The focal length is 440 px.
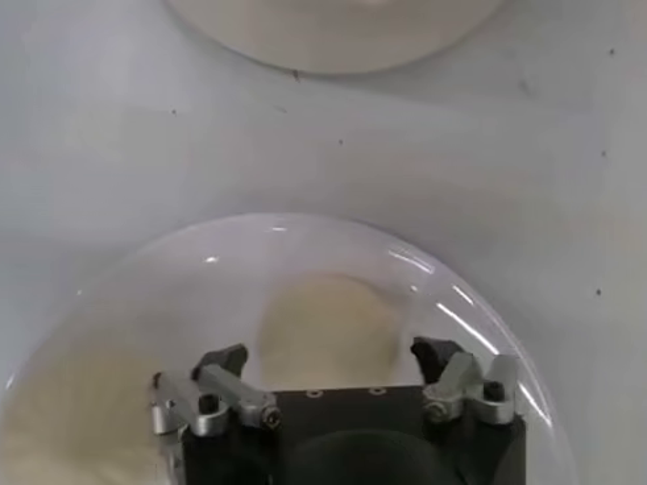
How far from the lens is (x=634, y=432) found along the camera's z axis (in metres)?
0.27

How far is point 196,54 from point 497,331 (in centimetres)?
26.1

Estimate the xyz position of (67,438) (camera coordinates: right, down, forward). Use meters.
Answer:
(-0.126, 0.096, 0.205)

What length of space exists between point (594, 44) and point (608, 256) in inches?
6.01

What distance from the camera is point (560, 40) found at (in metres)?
0.31

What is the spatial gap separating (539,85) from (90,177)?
30.6cm

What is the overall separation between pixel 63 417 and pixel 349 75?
263mm

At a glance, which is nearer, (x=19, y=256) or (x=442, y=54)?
(x=19, y=256)

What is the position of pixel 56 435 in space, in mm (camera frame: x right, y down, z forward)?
(-131, 95, 204)

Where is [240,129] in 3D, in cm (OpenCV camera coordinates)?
(-5.4, -7.3, 28.2)

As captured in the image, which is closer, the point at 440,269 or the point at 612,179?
the point at 440,269

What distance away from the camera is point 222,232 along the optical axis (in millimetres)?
246

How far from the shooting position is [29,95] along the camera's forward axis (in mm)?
274

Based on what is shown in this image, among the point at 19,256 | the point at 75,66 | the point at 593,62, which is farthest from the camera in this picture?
the point at 593,62

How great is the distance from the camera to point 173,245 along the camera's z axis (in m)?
0.24

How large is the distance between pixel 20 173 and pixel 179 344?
149 millimetres

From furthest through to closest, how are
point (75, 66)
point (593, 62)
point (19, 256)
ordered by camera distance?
point (593, 62), point (75, 66), point (19, 256)

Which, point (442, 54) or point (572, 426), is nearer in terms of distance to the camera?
point (572, 426)

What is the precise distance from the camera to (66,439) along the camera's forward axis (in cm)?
20.4

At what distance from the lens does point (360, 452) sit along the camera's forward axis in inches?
5.03

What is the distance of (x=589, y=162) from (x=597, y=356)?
0.13 meters

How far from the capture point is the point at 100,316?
233mm

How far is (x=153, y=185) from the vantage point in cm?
27.0
